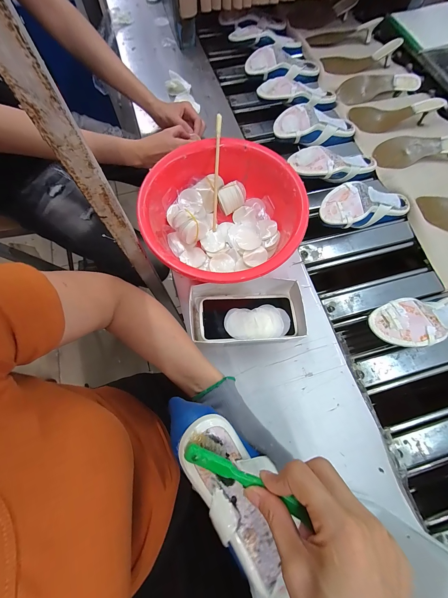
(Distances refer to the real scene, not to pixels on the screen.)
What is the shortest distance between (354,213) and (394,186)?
0.668 ft

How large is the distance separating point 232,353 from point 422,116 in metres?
0.84

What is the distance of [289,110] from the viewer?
0.64 metres

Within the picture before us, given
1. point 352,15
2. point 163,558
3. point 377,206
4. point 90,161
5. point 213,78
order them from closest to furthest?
1. point 90,161
2. point 163,558
3. point 377,206
4. point 213,78
5. point 352,15

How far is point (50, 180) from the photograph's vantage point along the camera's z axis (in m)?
0.59

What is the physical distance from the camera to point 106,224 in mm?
353

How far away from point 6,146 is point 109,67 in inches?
11.87

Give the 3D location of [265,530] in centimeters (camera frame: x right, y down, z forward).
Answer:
(3.7, 20.5, 22.6)

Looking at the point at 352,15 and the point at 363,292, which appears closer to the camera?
the point at 363,292

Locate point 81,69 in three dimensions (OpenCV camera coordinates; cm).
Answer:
(-46.2, -74.6, 82.9)

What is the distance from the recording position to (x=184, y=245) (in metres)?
0.51

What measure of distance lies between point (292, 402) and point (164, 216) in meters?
0.42

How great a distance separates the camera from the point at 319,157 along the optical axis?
57.9cm

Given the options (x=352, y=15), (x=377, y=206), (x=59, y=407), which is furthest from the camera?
(x=352, y=15)

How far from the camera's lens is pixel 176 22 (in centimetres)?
72.5

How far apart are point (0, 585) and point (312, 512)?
0.619 feet

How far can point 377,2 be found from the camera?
0.91 m

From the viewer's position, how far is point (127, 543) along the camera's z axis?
0.21m

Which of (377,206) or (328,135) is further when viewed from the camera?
(328,135)

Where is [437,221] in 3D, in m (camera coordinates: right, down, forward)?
(0.493, -0.179, 0.590)

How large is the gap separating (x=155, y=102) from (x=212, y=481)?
2.346ft

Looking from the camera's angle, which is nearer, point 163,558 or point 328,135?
point 163,558

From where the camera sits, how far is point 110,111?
1.02m
